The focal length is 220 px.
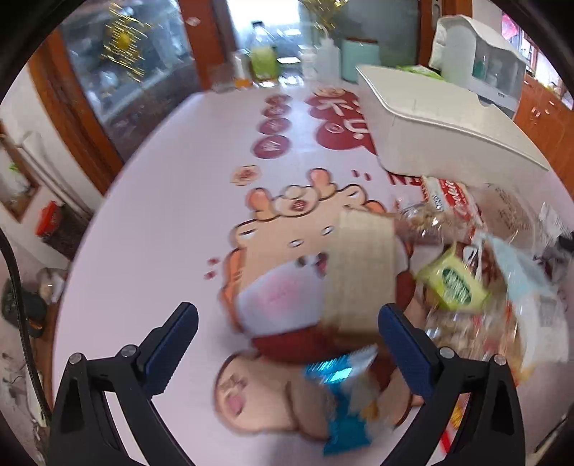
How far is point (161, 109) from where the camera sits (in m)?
1.249

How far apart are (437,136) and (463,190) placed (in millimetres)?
78

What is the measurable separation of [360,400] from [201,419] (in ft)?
0.392

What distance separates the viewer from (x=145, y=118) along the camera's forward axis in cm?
110.9

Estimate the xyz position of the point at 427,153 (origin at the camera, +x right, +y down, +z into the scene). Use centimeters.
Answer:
(15.4, -9.7, 19.0)

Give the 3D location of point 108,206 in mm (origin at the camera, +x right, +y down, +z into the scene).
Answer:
(-296, -62, 278)

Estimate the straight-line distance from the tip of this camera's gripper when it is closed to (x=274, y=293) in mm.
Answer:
45

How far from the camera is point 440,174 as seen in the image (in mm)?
209

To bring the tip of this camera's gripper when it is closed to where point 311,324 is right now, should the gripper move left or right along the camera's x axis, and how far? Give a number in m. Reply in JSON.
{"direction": "right", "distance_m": 0.020}

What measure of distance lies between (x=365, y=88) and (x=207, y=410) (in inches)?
16.68

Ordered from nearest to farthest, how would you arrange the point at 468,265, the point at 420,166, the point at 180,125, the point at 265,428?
the point at 265,428
the point at 468,265
the point at 420,166
the point at 180,125

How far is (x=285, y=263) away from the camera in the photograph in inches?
7.40

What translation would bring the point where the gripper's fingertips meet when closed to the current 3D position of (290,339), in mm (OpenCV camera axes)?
(4, 36, 22)

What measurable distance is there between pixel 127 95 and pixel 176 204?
142.1cm

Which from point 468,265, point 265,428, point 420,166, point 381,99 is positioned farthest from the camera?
point 420,166

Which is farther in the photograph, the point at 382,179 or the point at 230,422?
the point at 382,179

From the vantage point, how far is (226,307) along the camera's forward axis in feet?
0.563

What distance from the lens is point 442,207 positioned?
7.23 inches

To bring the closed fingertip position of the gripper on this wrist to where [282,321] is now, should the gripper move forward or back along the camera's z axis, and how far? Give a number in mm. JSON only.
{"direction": "forward", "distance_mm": 31}

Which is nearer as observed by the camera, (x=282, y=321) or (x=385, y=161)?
(x=282, y=321)

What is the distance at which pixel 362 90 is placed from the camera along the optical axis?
0.932 feet

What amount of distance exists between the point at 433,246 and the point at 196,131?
1.374ft

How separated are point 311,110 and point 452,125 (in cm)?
26.0

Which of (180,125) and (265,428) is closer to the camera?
(265,428)

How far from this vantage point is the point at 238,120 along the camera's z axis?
1.162 feet

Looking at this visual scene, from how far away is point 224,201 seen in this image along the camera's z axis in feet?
0.781

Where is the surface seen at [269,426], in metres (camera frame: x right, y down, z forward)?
(-0.011, 0.131, 0.117)
